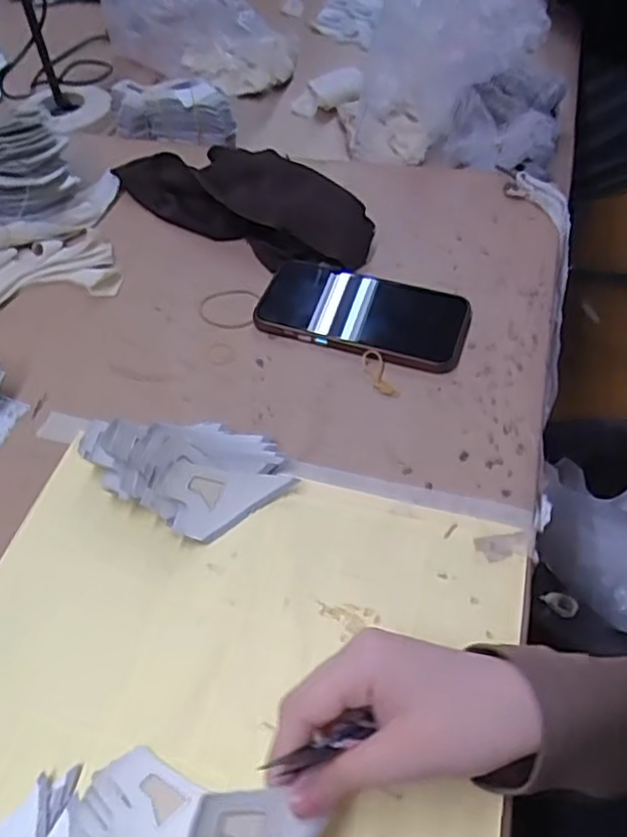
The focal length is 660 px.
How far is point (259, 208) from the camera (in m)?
0.596
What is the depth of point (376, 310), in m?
0.524
